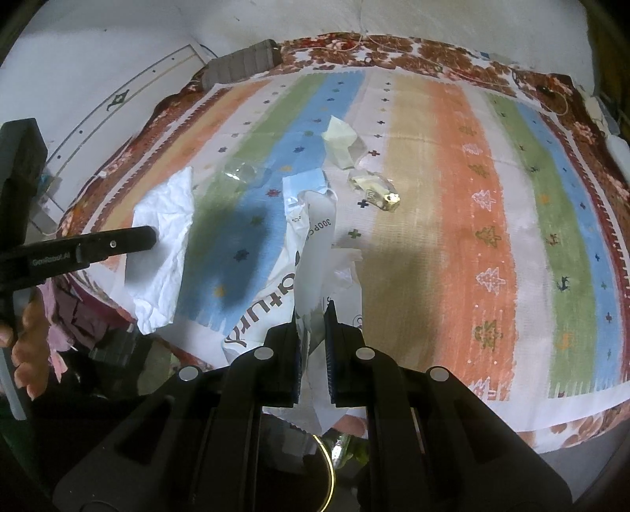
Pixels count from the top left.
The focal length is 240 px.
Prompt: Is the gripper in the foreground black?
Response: Yes, it is black.

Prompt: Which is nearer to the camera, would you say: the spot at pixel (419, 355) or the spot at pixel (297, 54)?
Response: Of the spot at pixel (419, 355) and the spot at pixel (297, 54), the lower depth value goes to the spot at pixel (419, 355).

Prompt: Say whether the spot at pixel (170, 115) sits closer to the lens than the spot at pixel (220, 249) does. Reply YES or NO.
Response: NO

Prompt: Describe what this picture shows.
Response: A black gripper holds a white printed plastic bag in front of a surface covered with a colourful cloth, where a few crumpled wrappers and a white tissue-like piece can be seen, with part of another black gripper and a hand at the left.

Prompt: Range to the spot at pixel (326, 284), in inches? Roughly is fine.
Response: From the lens, the spot at pixel (326, 284) is about 5 inches away.

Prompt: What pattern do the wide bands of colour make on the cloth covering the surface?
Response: Stripes

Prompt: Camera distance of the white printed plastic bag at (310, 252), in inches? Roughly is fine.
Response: The camera sees the white printed plastic bag at (310, 252) at a depth of 5 inches.

